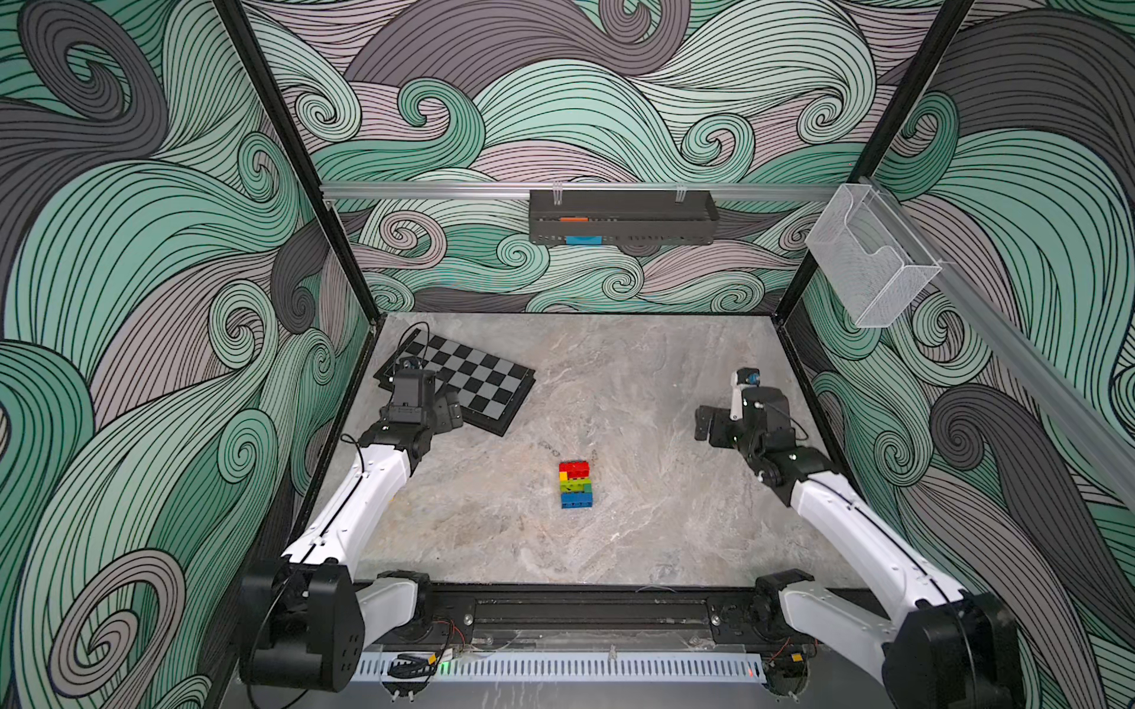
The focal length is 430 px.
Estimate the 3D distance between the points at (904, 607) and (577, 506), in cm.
55.1
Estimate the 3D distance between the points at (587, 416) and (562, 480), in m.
0.178
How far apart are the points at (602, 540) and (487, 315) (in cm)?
68.2
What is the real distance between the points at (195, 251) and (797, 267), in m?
1.296
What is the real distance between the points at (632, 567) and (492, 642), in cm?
27.9
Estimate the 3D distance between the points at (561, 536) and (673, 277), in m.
0.737
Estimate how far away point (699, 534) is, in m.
0.849
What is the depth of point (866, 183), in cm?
90.9
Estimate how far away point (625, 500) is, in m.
0.891
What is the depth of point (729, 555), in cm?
82.2
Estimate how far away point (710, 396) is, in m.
1.058
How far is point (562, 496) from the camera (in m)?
0.875
